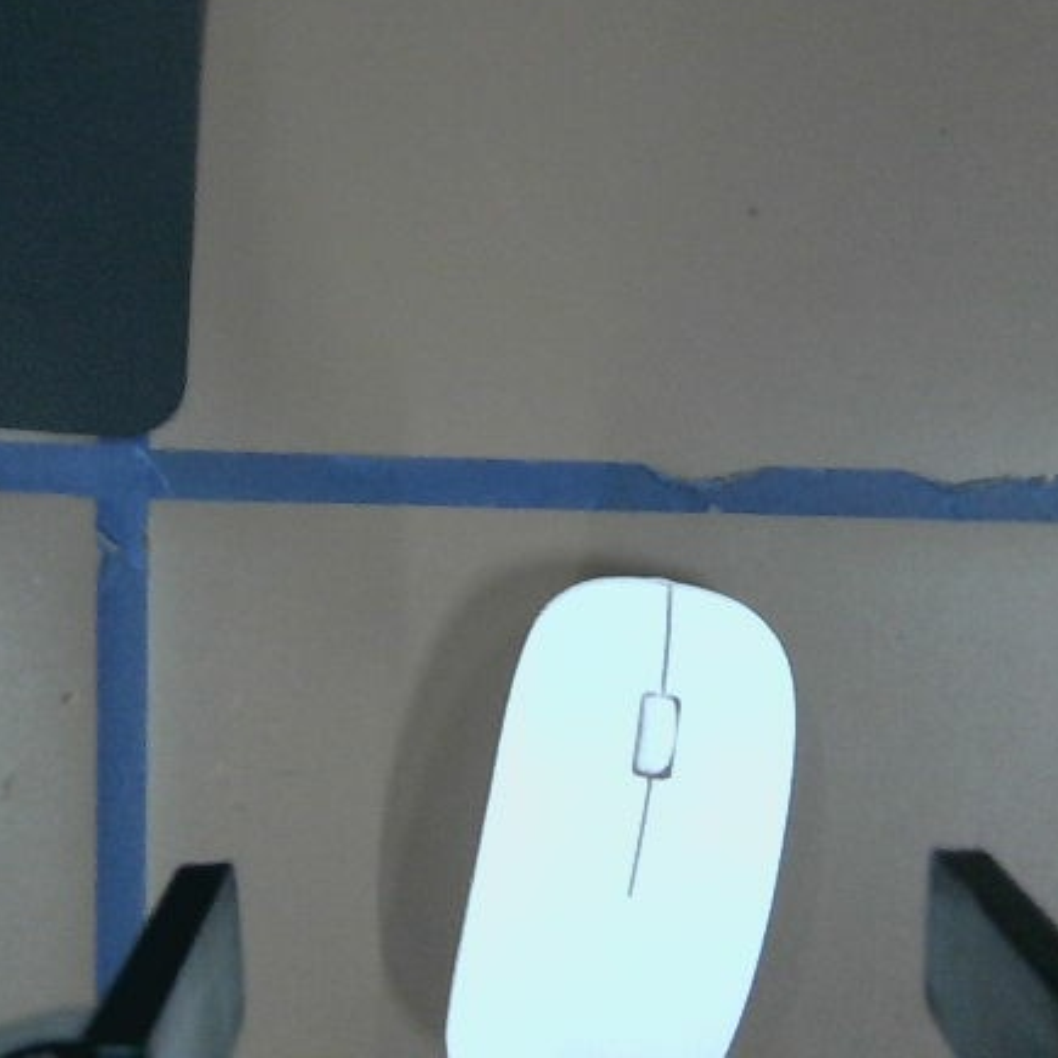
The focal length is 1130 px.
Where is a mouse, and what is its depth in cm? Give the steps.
Position in the image: (636, 825)
Edge pixels: (488, 804), (779, 862)
Apparent size = √((779 − 488)² + (862 − 804)²) = 297 px
True size ≈ 5.7 cm
Depth = focal length × true size ÷ apparent size = 1130 × 5.7 ÷ 297 = 21.7 cm
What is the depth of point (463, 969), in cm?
21.4
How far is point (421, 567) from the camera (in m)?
0.225
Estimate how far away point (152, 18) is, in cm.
20.7
